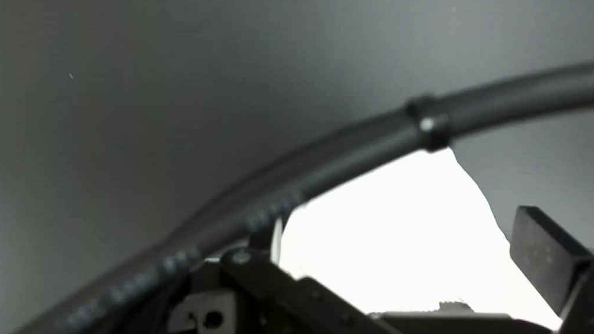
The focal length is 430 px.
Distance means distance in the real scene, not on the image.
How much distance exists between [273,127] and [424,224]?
4.52 inches

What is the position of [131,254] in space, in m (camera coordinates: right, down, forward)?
(-0.109, 0.058, 0.289)

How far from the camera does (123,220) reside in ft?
0.933

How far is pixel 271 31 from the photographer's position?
0.840 ft

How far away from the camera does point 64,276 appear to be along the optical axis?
0.967 feet

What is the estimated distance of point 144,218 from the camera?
28.4cm

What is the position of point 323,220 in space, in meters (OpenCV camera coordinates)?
(0.017, 0.034, 0.277)

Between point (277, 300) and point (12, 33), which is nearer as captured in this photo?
point (277, 300)

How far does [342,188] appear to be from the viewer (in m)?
0.271

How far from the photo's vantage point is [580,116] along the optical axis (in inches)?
10.08

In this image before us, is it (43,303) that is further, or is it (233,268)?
(43,303)

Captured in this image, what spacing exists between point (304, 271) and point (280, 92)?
11.7cm

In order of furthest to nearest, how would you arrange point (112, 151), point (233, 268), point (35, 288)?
1. point (35, 288)
2. point (112, 151)
3. point (233, 268)

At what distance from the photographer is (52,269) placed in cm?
29.4

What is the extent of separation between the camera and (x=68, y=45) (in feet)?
0.866

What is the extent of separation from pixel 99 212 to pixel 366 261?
17.6 centimetres

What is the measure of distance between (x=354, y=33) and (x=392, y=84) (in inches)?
1.49
